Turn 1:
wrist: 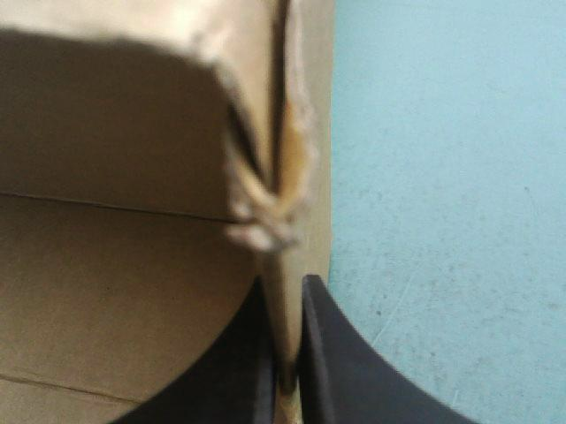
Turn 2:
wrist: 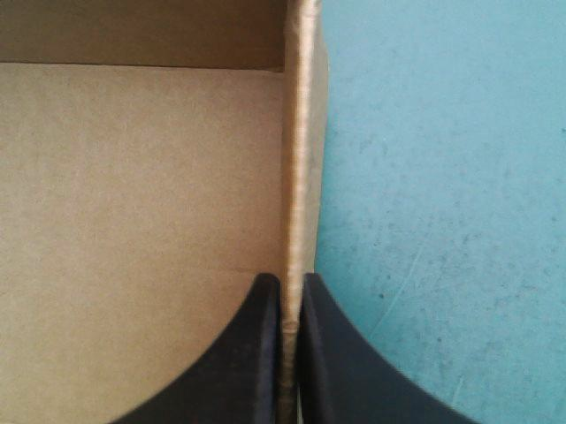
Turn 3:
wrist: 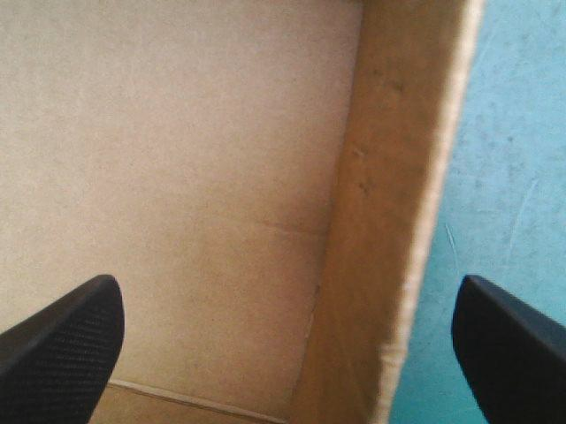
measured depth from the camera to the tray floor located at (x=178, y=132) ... 17.7 cm
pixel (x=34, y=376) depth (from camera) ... 8.2 cm
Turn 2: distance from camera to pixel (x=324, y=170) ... 21.1 cm
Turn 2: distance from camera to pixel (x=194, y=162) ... 20.7 cm
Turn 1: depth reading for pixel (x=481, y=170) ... 27.2 cm
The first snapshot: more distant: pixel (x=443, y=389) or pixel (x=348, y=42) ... pixel (x=348, y=42)
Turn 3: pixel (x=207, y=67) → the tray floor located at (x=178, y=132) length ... 2.8 cm
